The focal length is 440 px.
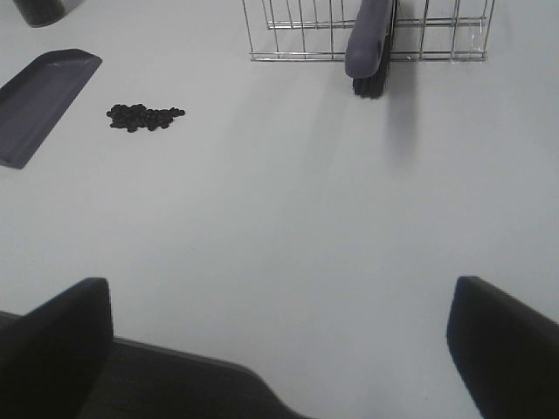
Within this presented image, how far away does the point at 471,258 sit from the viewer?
369 mm

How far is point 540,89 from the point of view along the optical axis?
0.488m

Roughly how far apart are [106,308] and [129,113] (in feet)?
1.574

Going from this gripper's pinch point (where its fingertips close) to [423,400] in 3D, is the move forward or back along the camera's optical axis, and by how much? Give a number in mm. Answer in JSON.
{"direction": "forward", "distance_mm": 186}

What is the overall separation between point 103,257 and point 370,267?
9.87 inches

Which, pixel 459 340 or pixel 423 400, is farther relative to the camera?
pixel 423 400

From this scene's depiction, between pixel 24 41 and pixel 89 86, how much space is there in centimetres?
21.4

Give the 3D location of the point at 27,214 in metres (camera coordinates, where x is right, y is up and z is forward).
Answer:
(-0.268, -0.021, 0.470)

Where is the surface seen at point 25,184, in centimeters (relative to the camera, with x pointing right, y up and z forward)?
(-28.7, 1.1, 50.0)

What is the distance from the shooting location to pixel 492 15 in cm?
58.8

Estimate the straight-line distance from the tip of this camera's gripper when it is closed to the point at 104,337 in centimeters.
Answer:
4.7

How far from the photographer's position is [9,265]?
0.430 m

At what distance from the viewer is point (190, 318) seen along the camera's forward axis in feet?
1.207

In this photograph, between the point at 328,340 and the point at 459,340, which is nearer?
the point at 459,340

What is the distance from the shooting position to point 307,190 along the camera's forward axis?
43.9 centimetres

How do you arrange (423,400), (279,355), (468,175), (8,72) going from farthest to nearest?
(8,72), (468,175), (279,355), (423,400)

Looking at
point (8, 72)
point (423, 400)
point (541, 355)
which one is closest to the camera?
point (541, 355)

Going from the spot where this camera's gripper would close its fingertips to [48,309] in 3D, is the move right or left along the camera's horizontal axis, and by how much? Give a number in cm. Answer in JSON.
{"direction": "left", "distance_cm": 5.0}

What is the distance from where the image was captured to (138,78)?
60.5cm

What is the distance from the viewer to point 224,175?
46.7 centimetres

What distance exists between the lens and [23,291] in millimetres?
408

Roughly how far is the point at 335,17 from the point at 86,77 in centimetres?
36.7

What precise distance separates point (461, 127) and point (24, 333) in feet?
1.514

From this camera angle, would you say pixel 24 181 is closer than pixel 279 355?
No

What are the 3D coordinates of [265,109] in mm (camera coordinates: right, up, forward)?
(-17, 102, 528)

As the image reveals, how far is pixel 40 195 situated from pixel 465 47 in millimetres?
535

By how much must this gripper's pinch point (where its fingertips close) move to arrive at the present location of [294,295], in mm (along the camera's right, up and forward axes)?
(12, -54, 248)
